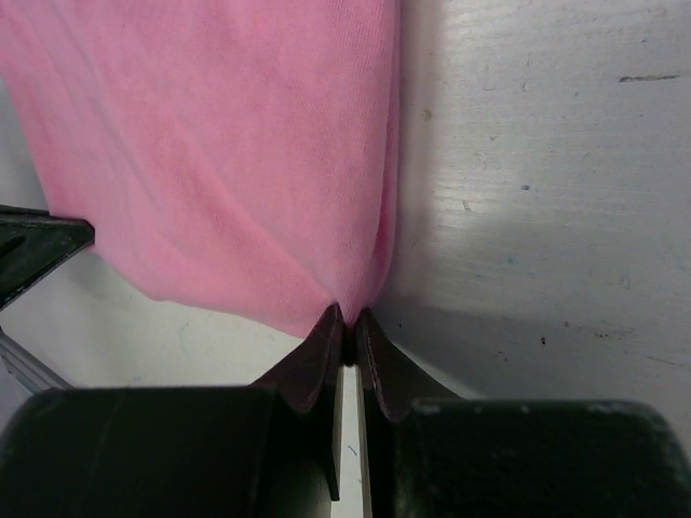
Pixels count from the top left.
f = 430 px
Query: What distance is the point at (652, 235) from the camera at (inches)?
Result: 3.6 in.
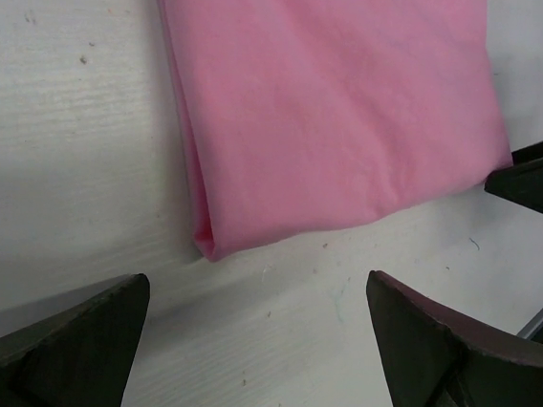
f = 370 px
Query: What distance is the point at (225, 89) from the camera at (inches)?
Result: 5.8 in.
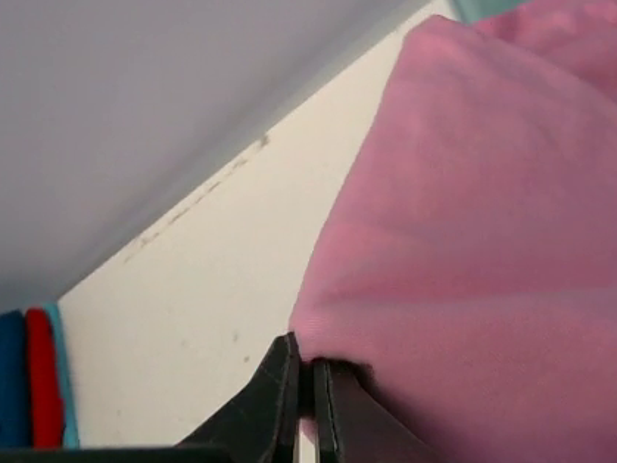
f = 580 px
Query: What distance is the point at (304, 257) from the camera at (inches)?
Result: 20.8 in.
